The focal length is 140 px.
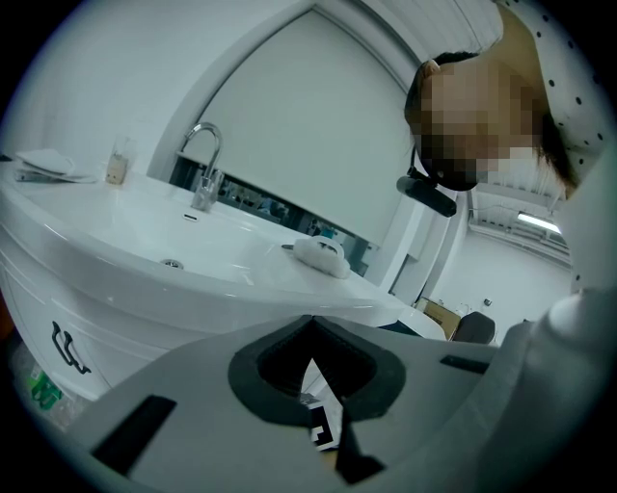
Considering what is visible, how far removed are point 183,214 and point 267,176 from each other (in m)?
0.457

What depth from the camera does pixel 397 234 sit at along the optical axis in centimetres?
111.3

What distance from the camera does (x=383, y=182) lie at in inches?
40.03

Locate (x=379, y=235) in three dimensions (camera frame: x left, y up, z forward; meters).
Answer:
(-0.612, 0.089, 1.177)

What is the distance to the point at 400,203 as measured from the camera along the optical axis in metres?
1.139

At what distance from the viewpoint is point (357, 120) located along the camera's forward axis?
2.534 ft

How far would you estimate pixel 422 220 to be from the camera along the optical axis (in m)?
1.519

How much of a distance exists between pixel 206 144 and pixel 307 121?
541 mm

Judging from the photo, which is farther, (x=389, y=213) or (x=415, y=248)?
(x=415, y=248)

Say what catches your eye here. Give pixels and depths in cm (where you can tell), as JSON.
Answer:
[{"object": "white washbasin", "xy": [145, 241]}, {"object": "chrome tap", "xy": [203, 193], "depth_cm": 39.1}]

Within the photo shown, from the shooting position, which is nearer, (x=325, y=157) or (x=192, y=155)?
(x=192, y=155)

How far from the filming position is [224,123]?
20.64 inches

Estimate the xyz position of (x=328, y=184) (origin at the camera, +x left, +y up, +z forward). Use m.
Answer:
(-0.123, 0.377, 0.847)

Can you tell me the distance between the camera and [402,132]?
3.117ft

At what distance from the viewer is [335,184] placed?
86.7 centimetres

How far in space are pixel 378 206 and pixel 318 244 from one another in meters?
0.909

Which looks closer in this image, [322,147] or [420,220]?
[322,147]

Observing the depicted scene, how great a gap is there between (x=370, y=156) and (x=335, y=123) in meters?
0.341
